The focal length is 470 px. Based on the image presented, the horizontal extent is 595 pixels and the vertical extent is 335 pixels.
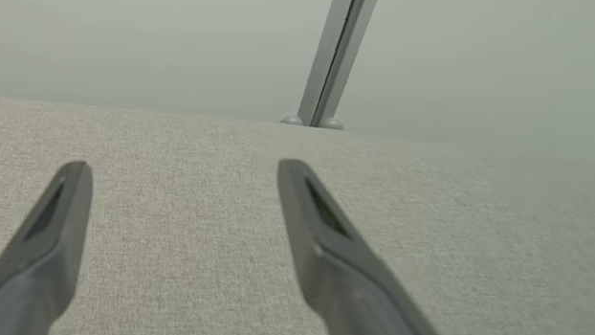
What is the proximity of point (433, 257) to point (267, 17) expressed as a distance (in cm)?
48.1

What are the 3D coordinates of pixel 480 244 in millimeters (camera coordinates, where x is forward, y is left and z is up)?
(352, -122, -52)

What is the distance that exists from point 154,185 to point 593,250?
1.061 ft

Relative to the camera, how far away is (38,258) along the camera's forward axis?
0.071m

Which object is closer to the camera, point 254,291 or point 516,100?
point 254,291

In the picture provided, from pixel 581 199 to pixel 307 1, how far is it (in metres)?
0.424

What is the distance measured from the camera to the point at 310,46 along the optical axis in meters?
0.737

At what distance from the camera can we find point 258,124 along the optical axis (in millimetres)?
440

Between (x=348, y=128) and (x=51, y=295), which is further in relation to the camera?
(x=348, y=128)

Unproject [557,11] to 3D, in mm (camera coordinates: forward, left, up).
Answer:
(813, -406, 248)

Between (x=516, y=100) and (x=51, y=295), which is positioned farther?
(x=516, y=100)

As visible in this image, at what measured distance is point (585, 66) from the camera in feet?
2.899

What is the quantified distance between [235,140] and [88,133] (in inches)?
4.84

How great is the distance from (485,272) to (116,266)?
22.9 cm

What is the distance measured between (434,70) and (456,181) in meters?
0.436

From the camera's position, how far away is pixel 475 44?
31.98 inches

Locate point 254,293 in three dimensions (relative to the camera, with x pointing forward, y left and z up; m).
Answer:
(0.252, 0.022, -0.066)

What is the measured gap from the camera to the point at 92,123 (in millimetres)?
365

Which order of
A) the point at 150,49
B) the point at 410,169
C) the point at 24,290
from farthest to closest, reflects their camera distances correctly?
the point at 150,49 → the point at 410,169 → the point at 24,290

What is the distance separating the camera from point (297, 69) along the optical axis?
2.469 ft

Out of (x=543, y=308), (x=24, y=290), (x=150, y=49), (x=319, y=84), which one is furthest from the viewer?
(x=319, y=84)

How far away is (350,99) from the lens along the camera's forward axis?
0.817 m

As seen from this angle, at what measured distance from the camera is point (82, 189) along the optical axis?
9.0 cm
